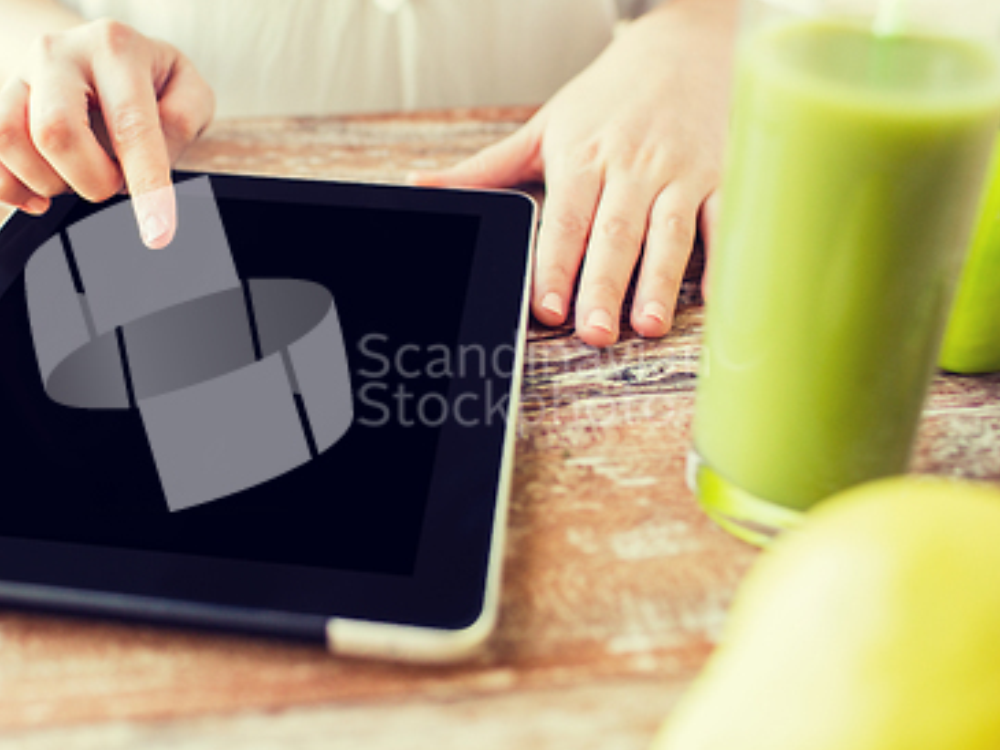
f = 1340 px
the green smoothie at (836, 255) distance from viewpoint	290 mm.
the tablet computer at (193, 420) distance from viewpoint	349 mm.
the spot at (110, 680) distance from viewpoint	295 mm.
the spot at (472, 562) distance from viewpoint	307 mm.
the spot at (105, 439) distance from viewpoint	342 mm.
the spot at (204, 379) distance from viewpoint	364 mm.
